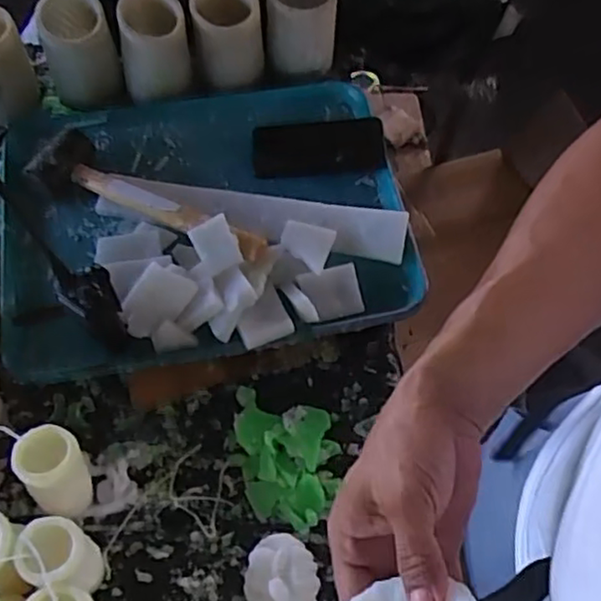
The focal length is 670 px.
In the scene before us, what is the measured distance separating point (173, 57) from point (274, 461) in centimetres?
51.3

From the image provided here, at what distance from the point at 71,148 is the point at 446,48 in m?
0.557

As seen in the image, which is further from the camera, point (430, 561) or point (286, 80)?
point (286, 80)

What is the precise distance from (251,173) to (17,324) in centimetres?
32.2

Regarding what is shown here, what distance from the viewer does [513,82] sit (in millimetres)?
2088

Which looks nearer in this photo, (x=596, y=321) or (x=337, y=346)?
(x=596, y=321)

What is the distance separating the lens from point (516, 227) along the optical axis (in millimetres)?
428

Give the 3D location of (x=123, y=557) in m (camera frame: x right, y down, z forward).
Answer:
(-0.164, 0.239, 0.615)

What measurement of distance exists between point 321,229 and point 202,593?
0.390 m

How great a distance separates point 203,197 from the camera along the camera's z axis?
30.70 inches

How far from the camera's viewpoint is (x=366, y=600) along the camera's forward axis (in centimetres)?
36.1

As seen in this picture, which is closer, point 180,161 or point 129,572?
point 129,572

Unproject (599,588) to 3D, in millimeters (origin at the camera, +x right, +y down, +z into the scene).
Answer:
(128, 123, 282)

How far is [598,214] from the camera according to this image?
40.5 centimetres

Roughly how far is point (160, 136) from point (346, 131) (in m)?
0.241

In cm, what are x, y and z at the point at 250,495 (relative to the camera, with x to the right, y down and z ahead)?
(-4.8, 18.9, 63.9)

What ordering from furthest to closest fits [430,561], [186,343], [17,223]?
[17,223]
[186,343]
[430,561]

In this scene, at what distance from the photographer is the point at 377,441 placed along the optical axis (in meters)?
0.383

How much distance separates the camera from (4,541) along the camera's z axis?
0.516m

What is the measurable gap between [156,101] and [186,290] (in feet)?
1.058

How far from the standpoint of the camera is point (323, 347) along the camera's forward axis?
71.4cm

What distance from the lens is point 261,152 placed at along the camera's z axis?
824 mm

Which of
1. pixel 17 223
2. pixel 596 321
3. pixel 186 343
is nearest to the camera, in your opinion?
pixel 596 321
